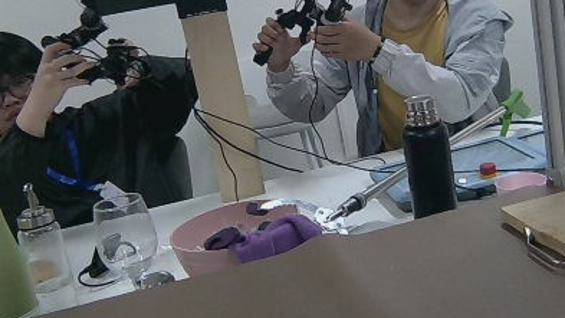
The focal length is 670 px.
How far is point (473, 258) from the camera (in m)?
0.735
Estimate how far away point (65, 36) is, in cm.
135.2
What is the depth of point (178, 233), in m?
1.016
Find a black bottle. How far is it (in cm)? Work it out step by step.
Pixel: (426, 135)
Endpoints: (405, 158), (451, 152)
Apparent span = √((451 − 405)² + (158 − 152)²) = 46 px
Actual span ≈ 6.8 cm
Depth = focal length × actual span / apparent span = 670 × 6.8 / 46 = 99.0 cm
